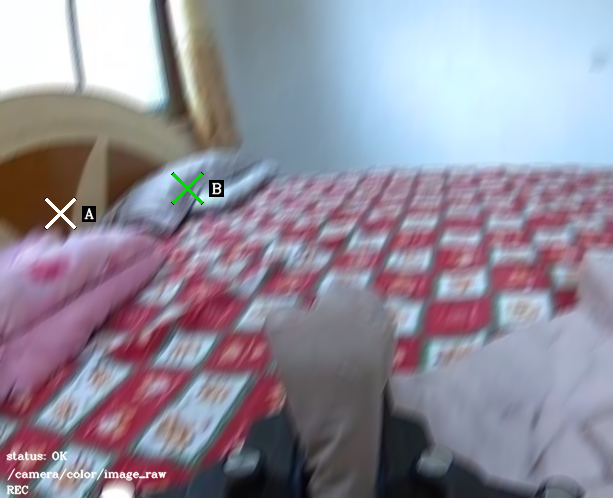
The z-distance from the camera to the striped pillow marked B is 1331 millimeters.
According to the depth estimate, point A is 1174 millimeters from the camera.
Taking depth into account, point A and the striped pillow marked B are 443 millimeters apart.
